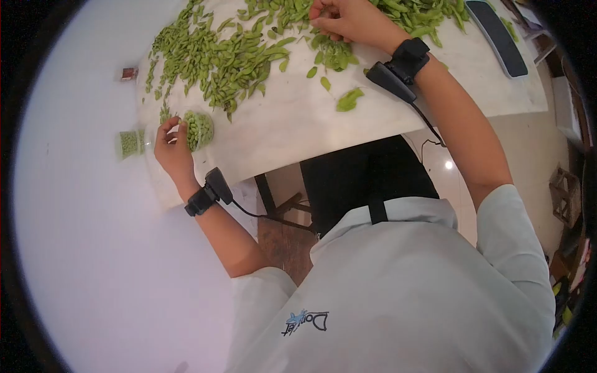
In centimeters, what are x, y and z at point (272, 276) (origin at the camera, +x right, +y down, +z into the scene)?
(-5.7, 13.6, 29.6)

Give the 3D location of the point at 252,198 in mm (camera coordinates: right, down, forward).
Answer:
(-325, 21, 1120)

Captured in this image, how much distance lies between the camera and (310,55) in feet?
0.826

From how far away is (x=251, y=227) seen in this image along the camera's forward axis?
1095 mm

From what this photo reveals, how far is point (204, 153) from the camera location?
41.3 centimetres

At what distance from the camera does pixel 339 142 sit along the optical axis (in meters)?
0.294

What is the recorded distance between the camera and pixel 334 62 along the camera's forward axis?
0.242 m

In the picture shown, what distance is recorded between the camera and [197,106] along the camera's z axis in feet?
1.206

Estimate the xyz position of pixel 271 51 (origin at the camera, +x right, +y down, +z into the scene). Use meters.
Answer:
(-0.063, -0.257, 0.265)

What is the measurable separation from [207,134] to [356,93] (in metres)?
0.307

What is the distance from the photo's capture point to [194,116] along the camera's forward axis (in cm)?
33.2

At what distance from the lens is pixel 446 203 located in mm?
311

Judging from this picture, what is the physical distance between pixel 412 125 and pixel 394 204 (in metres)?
0.158

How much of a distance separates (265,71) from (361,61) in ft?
0.551

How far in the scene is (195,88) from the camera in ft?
1.165

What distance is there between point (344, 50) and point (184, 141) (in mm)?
311
